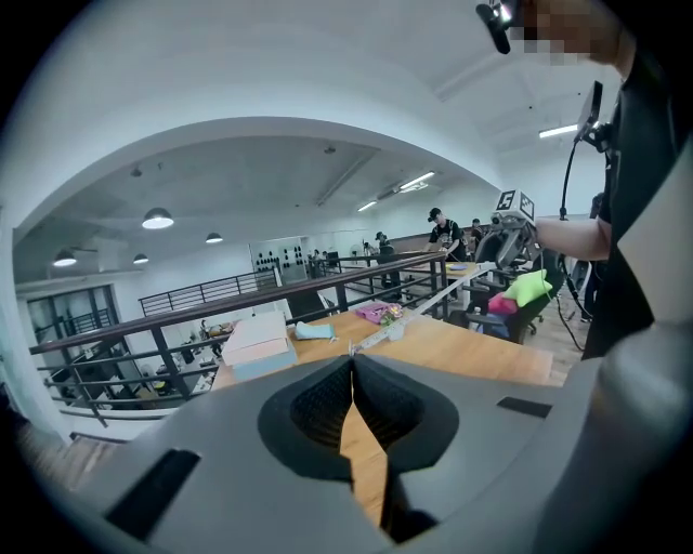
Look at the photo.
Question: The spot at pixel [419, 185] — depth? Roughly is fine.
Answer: 14 feet.

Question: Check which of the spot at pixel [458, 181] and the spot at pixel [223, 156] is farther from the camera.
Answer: The spot at pixel [458, 181].

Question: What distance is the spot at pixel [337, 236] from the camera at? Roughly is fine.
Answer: 19 feet.

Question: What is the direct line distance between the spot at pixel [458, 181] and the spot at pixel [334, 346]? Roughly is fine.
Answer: 19 feet.

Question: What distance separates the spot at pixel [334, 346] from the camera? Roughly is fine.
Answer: 2 feet.

